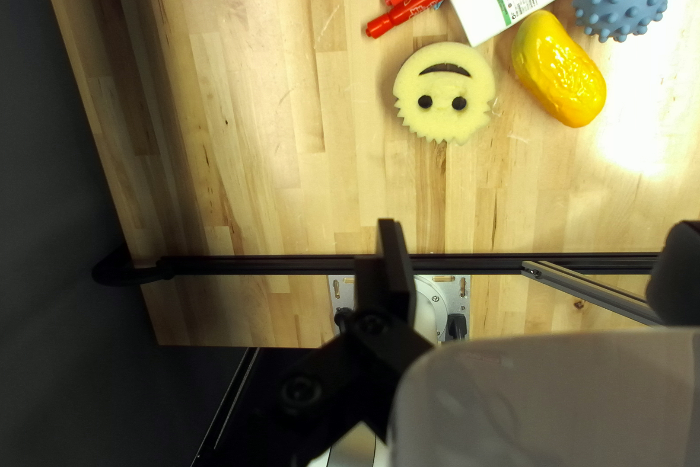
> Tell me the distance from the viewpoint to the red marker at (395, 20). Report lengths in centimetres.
46.1 cm, roughly.
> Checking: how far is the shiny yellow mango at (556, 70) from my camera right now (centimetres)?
I'd say 43.6 cm.
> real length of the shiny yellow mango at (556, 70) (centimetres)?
It's about 11.3 cm long.
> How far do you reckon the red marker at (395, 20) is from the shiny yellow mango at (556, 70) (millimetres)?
About 163 mm.
